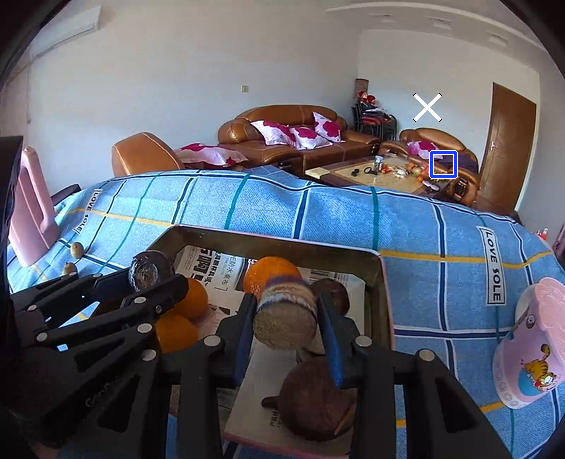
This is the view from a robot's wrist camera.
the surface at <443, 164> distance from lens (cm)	223.8
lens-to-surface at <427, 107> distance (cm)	257.4
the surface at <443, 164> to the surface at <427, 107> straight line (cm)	131.8
